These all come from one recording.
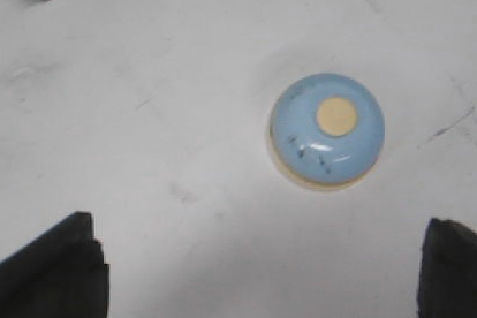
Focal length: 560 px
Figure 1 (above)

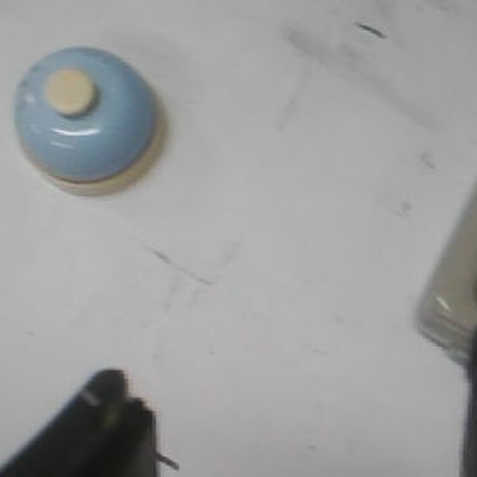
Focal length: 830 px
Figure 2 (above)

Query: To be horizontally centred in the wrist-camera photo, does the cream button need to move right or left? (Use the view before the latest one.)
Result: Left
